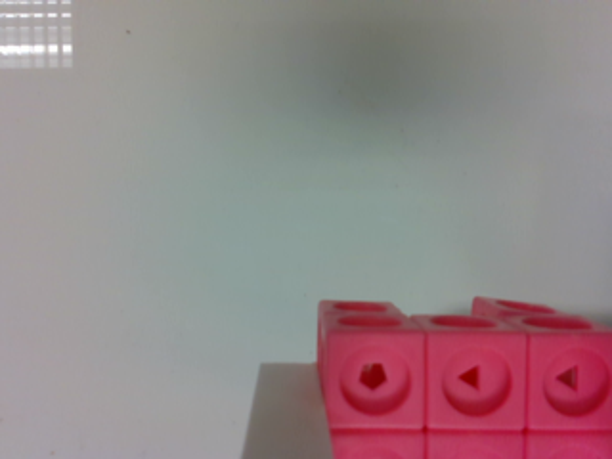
The surface at [238, 207] has a depth from the camera of 25.3 cm.
distance from the surface at [519, 125] to the surface at [549, 90] is roughly 1.9 cm
The estimated distance from the surface at [21, 345] to the surface at [412, 62] is 20.7 cm.
